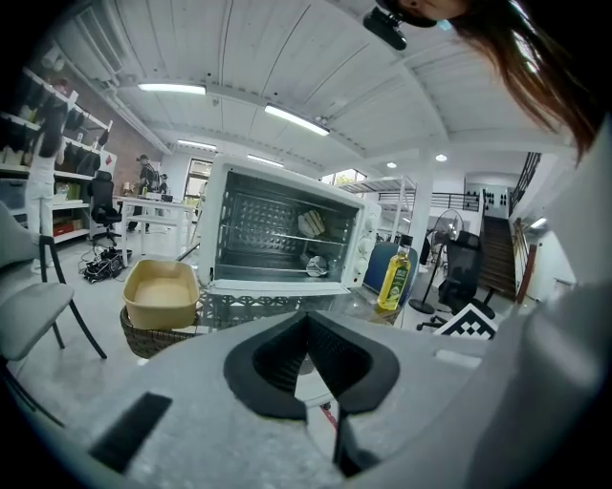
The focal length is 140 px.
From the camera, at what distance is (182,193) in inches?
150.59

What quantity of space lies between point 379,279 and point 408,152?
306.6 cm

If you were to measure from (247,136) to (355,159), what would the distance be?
310.2 centimetres

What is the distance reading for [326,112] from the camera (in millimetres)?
2164

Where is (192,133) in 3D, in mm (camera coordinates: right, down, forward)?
(-3127, -2950, 2809)

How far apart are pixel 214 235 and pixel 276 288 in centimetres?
16.7

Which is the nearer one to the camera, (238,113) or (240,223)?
(240,223)

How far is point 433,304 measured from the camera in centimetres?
173.4

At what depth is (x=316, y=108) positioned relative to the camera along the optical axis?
82.92 inches

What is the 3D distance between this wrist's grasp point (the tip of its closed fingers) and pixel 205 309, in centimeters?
23.4

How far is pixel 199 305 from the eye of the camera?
0.733ft

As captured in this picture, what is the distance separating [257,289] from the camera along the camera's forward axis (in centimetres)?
28.1

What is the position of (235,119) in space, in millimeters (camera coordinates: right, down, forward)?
(-1675, -2866, 2643)

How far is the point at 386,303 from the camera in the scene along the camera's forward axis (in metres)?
0.338

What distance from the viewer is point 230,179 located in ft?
0.817

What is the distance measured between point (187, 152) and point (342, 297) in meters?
5.992

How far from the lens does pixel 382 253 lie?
2.696ft

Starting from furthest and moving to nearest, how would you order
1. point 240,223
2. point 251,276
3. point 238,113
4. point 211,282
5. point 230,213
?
point 238,113 > point 240,223 > point 230,213 > point 251,276 > point 211,282

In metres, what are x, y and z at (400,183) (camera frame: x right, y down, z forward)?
(1.661, -0.992, 2.195)

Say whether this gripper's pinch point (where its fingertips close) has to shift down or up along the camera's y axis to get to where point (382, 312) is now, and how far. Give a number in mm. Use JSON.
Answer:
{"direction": "down", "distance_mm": 132}

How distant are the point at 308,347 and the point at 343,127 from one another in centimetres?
353.2

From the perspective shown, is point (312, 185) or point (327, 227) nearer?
point (312, 185)

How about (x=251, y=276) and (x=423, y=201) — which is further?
(x=423, y=201)

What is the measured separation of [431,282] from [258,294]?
2.375 metres

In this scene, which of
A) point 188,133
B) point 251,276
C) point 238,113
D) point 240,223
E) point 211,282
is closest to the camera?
point 211,282

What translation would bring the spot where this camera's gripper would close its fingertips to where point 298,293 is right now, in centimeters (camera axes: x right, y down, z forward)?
(-2.4, 6.7, 20.0)

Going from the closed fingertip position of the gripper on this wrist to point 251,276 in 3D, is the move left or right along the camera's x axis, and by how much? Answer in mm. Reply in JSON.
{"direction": "left", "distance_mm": 132}
